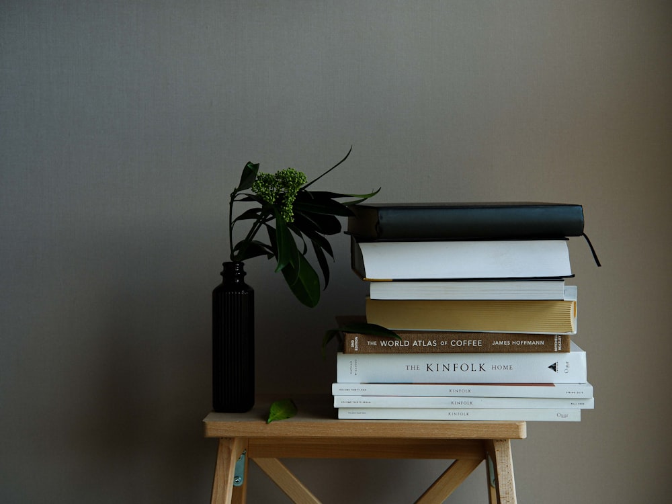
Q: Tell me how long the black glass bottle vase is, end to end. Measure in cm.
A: 17.3cm
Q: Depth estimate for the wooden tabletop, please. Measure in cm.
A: 102.8cm
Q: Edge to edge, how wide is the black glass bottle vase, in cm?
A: 4.7cm
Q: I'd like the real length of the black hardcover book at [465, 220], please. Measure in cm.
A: 25.6cm
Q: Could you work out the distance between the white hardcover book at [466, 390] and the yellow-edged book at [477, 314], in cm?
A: 8.6cm
